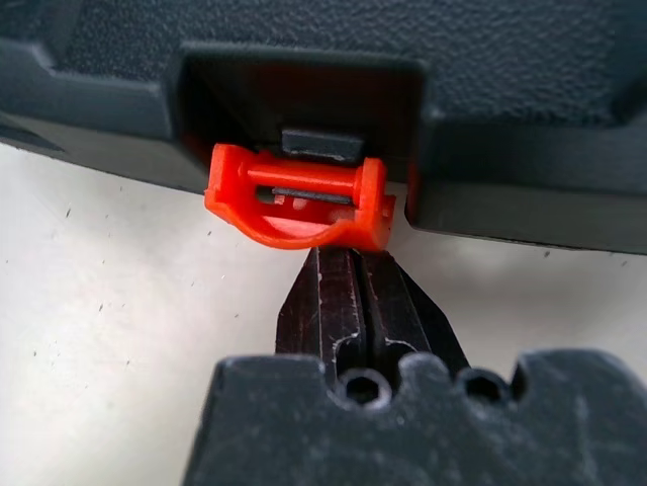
(1) What's the distance from my viewpoint to the orange latch? Measure in cm.
Solution: 7.6
(2) Give the depth of pixel 247,221 relative to the camera. Measure in cm.
Solution: 7.0
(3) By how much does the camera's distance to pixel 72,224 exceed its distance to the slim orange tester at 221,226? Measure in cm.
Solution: Can't see any slim orange tester
